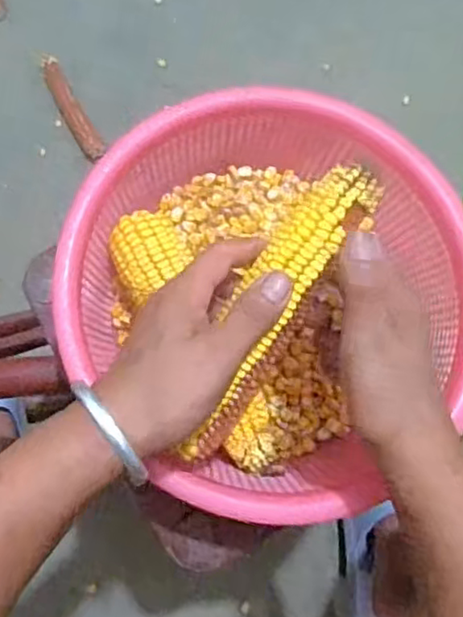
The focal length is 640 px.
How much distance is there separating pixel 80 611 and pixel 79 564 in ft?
0.18

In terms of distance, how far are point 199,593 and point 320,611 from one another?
0.508ft

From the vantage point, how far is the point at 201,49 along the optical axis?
947 millimetres

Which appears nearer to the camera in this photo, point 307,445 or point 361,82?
point 307,445

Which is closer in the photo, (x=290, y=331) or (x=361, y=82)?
(x=290, y=331)

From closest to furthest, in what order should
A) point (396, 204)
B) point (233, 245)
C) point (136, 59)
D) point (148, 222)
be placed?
point (233, 245)
point (148, 222)
point (396, 204)
point (136, 59)

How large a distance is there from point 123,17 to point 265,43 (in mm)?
221

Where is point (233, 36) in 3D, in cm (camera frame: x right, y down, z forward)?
(0.0, -41.8, 95.4)

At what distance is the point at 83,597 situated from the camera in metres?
0.80

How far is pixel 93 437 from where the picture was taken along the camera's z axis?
305 mm

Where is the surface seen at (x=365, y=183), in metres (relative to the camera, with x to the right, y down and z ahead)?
(0.071, -0.069, 0.353)

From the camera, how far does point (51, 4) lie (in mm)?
931

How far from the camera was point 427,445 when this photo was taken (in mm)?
325

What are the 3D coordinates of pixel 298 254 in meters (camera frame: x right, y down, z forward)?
(0.034, -0.030, 0.351)

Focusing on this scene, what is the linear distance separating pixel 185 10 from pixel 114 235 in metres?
0.66

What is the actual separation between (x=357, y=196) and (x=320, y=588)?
646 millimetres

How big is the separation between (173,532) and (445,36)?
2.814ft

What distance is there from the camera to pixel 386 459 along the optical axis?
32.8cm

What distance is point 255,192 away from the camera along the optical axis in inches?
19.47

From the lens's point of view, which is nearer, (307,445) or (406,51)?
(307,445)

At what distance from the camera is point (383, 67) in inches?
38.06

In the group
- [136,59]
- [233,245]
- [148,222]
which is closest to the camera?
[233,245]

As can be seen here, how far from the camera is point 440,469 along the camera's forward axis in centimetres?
32.3
